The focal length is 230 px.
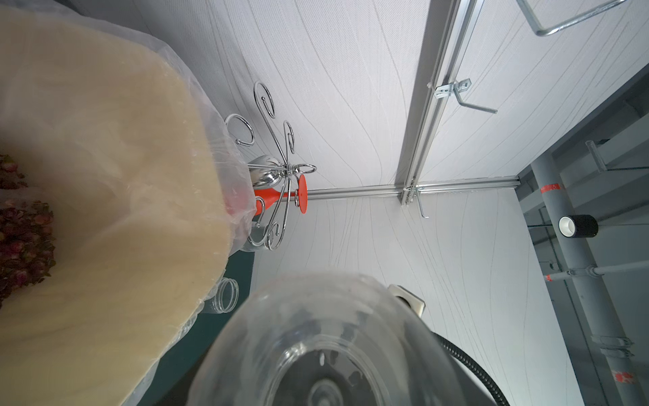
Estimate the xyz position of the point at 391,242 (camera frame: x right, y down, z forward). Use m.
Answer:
(0.261, 0.157, 0.833)

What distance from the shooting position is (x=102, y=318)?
190mm

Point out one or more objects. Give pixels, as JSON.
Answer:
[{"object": "chrome glass rack", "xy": [278, 168]}]

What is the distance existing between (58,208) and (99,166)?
0.092 m

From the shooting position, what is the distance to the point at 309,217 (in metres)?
0.930

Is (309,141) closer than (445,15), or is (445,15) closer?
(445,15)

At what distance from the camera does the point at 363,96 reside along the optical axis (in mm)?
496

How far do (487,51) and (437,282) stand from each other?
0.625 metres

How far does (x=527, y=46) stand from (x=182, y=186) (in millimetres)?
558

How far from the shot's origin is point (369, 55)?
1.349 ft

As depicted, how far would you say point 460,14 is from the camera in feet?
0.972

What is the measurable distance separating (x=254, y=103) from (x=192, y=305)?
43.6cm

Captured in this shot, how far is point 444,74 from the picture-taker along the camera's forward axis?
0.381 m

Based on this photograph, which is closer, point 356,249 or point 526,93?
point 526,93

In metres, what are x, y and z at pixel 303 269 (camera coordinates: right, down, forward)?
(-0.065, 0.257, 0.852)

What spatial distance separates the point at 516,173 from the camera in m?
0.771

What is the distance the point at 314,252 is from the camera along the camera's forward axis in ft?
2.853

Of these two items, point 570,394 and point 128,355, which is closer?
point 128,355
